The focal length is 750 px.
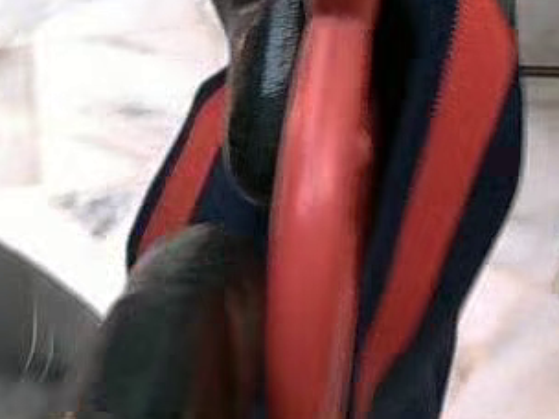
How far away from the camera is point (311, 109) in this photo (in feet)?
0.266

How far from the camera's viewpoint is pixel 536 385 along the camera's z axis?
87.7cm

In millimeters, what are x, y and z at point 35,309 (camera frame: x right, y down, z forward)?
(-111, 46, 344)

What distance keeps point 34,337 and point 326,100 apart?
29.2 centimetres

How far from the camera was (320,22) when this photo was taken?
0.083m

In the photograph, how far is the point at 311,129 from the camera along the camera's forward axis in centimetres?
8.1

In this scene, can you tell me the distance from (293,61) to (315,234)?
0.097 ft

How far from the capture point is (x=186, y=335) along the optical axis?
0.066 metres

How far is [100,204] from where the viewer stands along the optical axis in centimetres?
108.2

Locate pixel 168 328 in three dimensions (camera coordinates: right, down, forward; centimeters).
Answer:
(-1.0, 1.1, 6.7)

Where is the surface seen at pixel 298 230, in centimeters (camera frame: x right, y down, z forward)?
(0.2, 0.2, 7.9)

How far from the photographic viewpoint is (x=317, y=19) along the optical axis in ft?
0.275

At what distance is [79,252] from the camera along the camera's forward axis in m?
1.028

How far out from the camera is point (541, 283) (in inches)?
37.95
